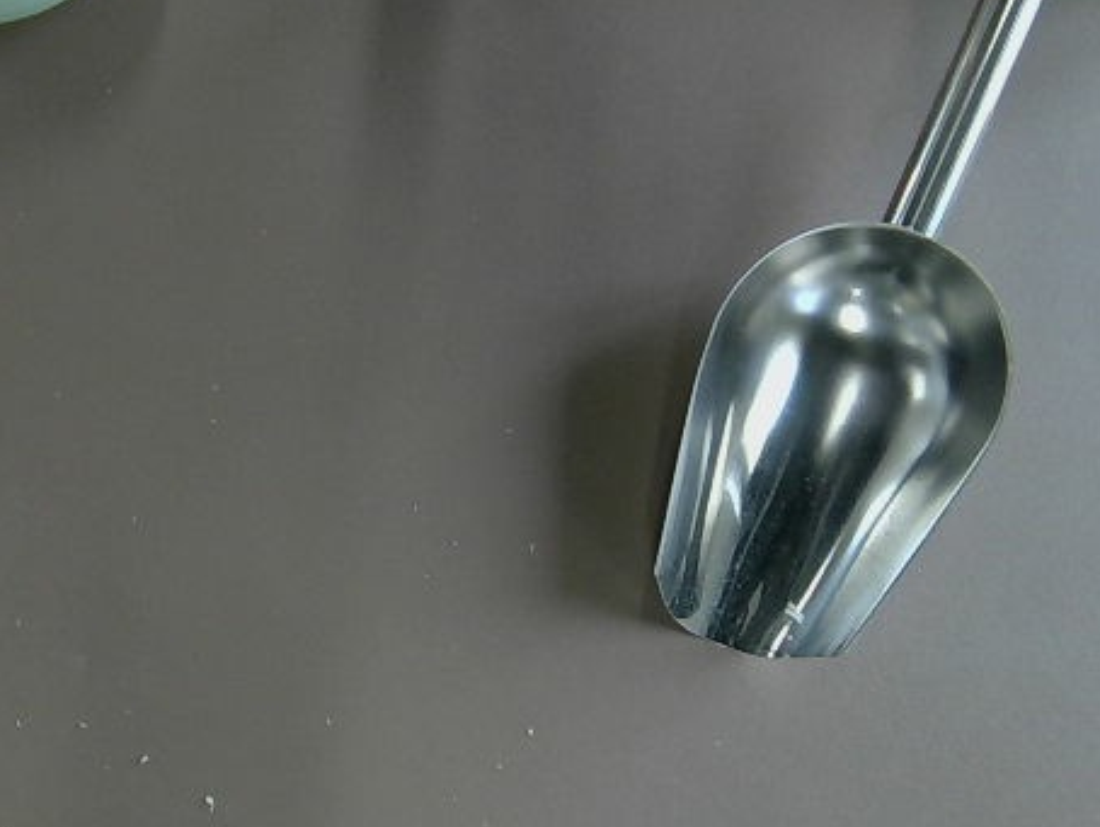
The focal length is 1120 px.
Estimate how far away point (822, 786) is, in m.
0.390
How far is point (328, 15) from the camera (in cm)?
41.0
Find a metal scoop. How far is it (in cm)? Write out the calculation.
Position in the image: (829, 442)
Endpoints: (757, 262), (1008, 346)
Span in the image = sqrt((1008 - 757)^2 + (346 - 262)^2) = 265 px
Physical span: about 8.4 cm
Distance from the camera = focal length * physical span / span in the image = 1120 * 8.4 / 265 = 35.5 cm
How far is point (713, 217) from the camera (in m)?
0.405
